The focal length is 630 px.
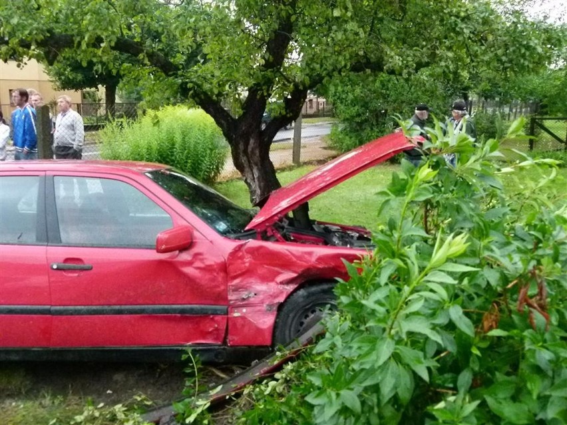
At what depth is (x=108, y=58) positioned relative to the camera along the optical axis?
6.52 meters

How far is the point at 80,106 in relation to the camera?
30.6 m

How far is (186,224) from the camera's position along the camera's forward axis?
4.16 metres

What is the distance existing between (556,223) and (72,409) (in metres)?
3.24

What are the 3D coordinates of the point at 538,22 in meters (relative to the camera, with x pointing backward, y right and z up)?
(-6.57, 2.66, 1.99)

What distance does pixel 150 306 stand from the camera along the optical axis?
13.4 ft

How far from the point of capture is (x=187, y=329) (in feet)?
13.4

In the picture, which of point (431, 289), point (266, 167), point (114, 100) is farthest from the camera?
point (114, 100)

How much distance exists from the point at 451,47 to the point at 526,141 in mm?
15070

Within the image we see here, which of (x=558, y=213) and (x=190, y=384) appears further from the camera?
(x=190, y=384)

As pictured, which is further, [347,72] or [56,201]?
[347,72]

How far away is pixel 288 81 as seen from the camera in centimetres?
683

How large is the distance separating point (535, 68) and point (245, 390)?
5.02 meters

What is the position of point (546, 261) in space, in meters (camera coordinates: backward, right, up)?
(-1.73, 0.72, -0.14)

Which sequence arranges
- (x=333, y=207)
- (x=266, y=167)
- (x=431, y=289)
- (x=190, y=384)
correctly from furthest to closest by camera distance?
1. (x=333, y=207)
2. (x=266, y=167)
3. (x=190, y=384)
4. (x=431, y=289)

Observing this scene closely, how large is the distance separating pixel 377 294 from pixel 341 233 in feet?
10.8

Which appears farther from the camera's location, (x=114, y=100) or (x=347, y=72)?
(x=114, y=100)

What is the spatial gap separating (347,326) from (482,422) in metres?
0.59

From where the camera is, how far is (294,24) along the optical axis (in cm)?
665

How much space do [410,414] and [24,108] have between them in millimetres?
9373

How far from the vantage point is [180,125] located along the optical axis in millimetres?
11555

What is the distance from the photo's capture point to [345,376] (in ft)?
6.22

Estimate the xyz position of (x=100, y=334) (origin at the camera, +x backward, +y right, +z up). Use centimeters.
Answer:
(-409, -119, -79)
